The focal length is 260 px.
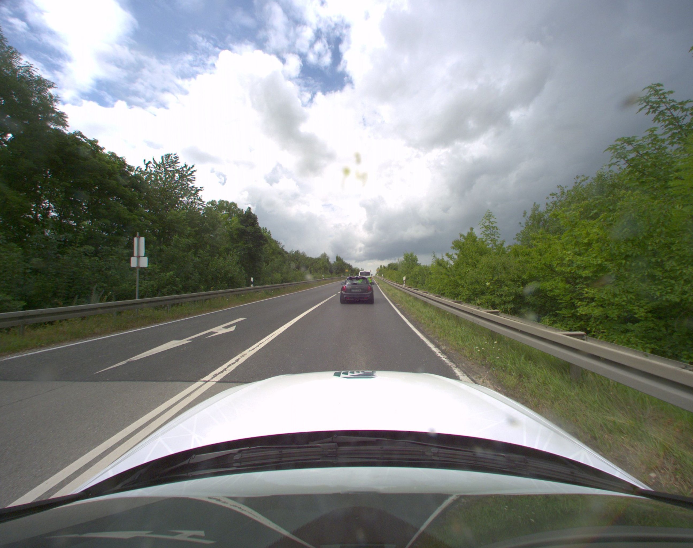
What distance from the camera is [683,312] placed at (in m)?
3.19

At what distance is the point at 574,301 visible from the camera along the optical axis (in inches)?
222

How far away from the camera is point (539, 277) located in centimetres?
717

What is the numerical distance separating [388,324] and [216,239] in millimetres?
20015

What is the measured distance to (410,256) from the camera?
33778 millimetres

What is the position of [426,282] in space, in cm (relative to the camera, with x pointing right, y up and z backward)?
(530, -70, -1841)

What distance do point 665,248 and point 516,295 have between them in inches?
238

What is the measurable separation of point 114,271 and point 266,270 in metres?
14.4

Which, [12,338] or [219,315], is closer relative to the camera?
[12,338]

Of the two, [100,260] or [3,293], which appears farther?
[100,260]

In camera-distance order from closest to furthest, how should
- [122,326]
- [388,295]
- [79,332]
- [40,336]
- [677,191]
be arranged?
[677,191] < [40,336] < [79,332] < [122,326] < [388,295]

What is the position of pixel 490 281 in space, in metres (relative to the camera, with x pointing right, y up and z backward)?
(4.50, -0.28, -8.37)

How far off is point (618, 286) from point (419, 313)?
18.7 ft

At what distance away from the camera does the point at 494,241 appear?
35.1 feet

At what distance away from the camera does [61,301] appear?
26.7ft

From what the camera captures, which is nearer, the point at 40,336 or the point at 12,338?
the point at 12,338

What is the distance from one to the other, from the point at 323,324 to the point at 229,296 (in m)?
8.05

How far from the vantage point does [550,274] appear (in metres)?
7.01

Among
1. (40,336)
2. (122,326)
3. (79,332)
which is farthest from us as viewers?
(122,326)

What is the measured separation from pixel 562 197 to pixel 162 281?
723 inches

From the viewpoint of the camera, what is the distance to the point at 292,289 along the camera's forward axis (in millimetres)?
23652

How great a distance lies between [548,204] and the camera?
13243 mm

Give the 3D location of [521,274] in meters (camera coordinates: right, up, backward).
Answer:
(5.17, -0.06, -7.89)
